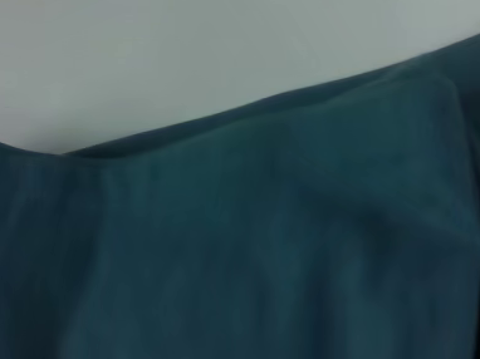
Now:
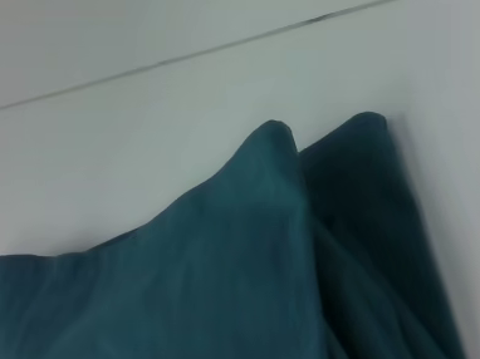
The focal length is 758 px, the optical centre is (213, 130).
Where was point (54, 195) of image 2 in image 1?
[34, 75]
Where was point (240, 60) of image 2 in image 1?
out of view
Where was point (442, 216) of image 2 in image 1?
out of view
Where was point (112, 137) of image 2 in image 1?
[121, 2]
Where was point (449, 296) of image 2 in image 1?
out of view
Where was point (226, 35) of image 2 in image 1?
out of view
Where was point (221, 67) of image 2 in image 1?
out of view
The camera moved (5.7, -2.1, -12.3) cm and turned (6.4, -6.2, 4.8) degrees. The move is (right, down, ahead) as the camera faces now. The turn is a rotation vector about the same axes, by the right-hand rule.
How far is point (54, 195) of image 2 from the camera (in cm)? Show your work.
In image 1: (34, 75)
Lens distortion: small
With the camera's turn undone = (34, 75) rotated by (-6.4, 6.2, -4.8) degrees = (119, 171)
Disparity in x = 119 - 54 = 65 px
Pixels from centre = 119 - 213 = -94 px
Depth = (focal length · move right - pixels from centre · move ahead) / disparity = (758 · 5.7 - (-94) · (-12.3)) / 65 = (4320.6 - 1156.2) / 65 = 3164.4 / 65 = 48.7 cm
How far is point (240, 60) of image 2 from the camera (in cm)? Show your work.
In image 1: out of view, so can't triangulate
Estimated depth ≈ 44.3 cm
